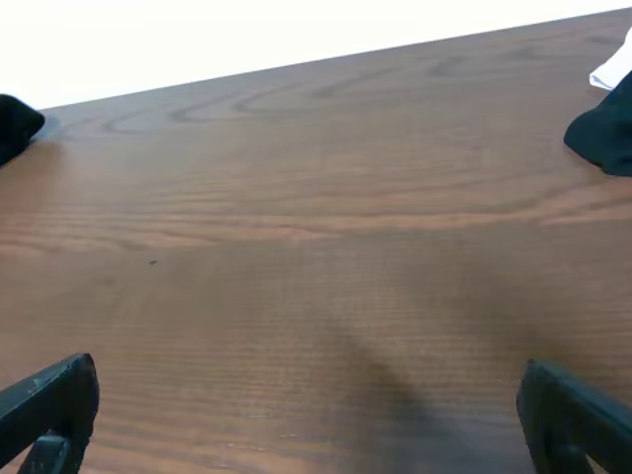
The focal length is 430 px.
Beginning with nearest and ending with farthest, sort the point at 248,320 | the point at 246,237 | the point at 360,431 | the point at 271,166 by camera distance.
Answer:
the point at 360,431 < the point at 248,320 < the point at 246,237 < the point at 271,166

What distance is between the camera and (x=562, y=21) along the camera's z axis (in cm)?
50.6

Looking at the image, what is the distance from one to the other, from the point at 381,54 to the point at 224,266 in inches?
14.66

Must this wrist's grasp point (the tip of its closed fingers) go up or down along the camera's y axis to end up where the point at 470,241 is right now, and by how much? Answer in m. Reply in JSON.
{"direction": "up", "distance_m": 0.031}

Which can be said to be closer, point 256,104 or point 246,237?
point 246,237

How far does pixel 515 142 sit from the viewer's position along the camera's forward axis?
0.363 metres

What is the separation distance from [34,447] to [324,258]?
245 millimetres

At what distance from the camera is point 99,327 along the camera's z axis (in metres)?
0.317

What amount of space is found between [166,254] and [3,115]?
392mm

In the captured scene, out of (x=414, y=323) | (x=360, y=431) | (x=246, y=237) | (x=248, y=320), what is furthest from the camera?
(x=246, y=237)

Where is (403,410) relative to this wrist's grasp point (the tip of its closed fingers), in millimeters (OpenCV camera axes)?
(48, 57, 132)

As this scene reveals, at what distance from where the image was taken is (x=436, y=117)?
1.367ft

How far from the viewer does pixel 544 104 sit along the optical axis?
1.296ft

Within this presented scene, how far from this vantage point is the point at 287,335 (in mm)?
276

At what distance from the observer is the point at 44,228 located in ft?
1.418

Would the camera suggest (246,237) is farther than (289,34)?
No

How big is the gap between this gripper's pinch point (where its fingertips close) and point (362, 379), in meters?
0.158

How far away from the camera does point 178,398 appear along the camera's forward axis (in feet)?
0.852

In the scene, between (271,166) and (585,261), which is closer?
(585,261)

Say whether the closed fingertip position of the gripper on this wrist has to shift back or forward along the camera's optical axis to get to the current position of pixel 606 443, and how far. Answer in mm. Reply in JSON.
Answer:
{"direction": "back", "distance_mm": 25}

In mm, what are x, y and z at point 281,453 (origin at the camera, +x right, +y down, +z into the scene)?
(-18, 114, 224)

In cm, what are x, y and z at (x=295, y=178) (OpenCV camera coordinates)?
(-1.9, -5.5, 39.8)

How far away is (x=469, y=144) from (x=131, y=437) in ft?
1.115

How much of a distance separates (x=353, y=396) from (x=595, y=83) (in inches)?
14.10

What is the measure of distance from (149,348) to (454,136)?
30.9 cm

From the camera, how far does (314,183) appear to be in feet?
1.263

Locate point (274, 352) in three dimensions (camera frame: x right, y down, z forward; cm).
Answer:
(-2.6, 7.3, 26.9)
